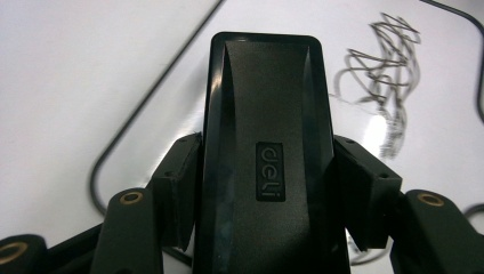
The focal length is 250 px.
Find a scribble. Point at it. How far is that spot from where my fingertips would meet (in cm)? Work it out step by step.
Where the fingertips would meet: at (263, 153), depth ≈ 11.4 cm
Scribble: at (385, 74), depth ≈ 14.1 cm
Ahead = object depth - fingertip depth = 14.1 - 11.4 = 2.7 cm
Right of the fingertips ≈ 7.3 cm
Down from the fingertips ≈ -4.3 cm
Total distance = √(ahead² + right² + down²) = √(2.7² + 7.3² + (-4.3)²) = 8.9 cm
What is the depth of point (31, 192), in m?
0.114
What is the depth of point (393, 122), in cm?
13.0
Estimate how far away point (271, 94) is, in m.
0.090
